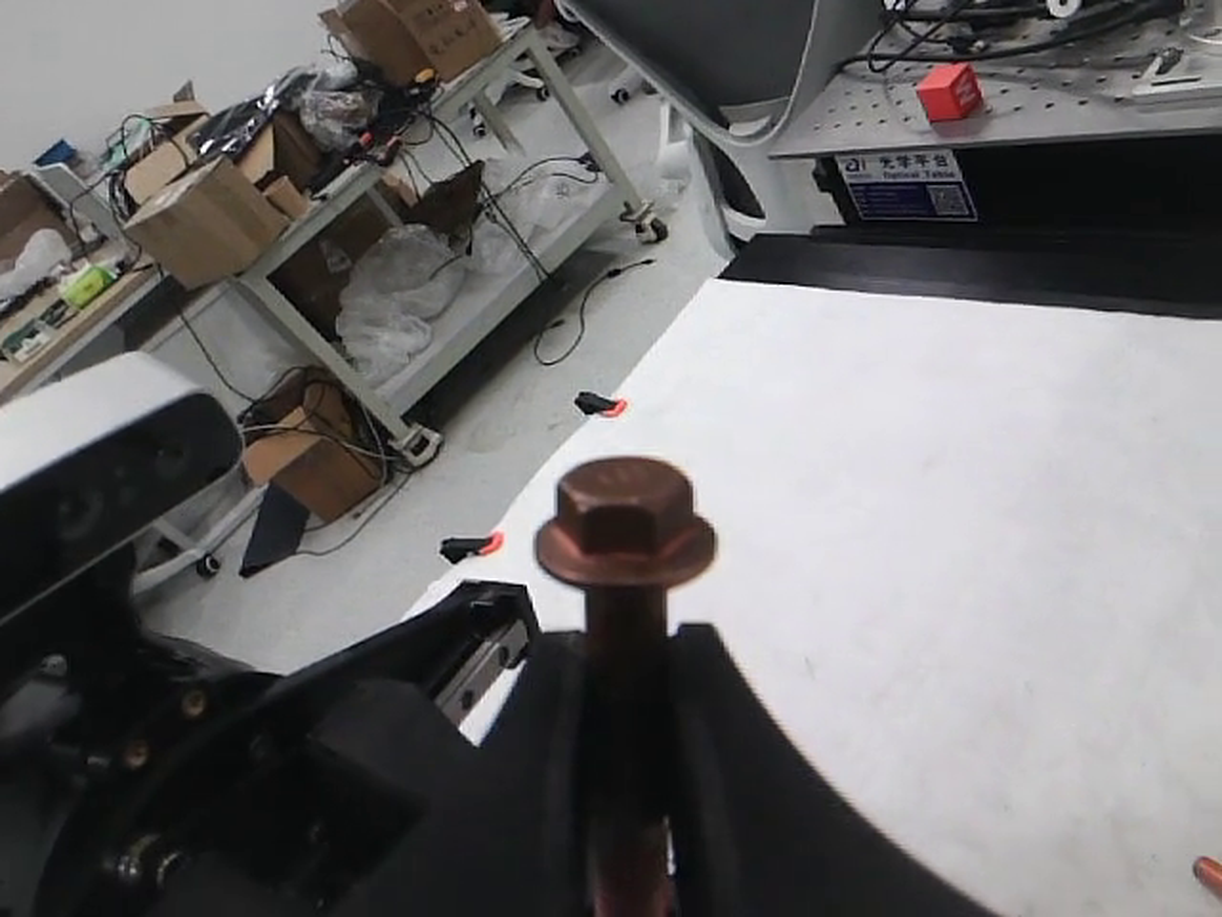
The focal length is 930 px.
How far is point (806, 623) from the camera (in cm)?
54.6
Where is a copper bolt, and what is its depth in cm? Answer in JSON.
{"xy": [625, 539], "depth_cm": 9.8}
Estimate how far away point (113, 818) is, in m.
0.18
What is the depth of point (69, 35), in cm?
328.6
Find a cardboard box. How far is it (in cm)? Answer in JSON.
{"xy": [405, 37], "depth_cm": 225.0}
